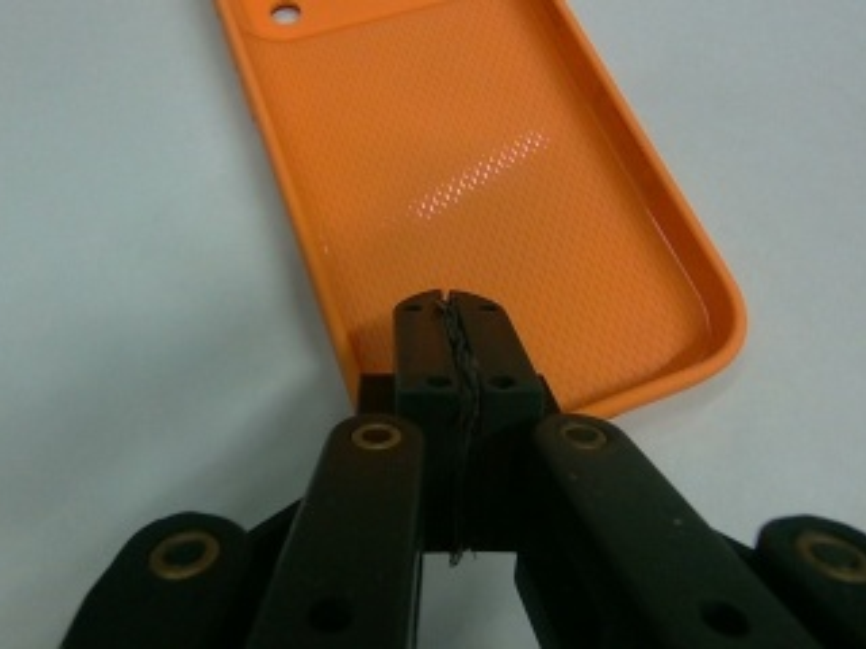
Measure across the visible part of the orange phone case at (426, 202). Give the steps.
Physical size ≈ 7.1 cm
Endpoints: (302, 246), (640, 129)
Size in the image = sqrt((640 - 302)^2 + (246 - 129)^2) = 358 px
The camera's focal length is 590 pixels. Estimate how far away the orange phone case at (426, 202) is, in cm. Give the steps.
Distance = focal length * physical size / size in the image = 590 * 7.1 / 358 = 11.7 cm
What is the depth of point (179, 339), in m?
0.12
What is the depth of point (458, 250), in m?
0.11
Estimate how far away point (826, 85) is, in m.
0.14
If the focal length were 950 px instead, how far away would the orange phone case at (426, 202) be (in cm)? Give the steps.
Distance = focal length * physical size / size in the image = 950 * 7.1 / 358 = 18.8 cm
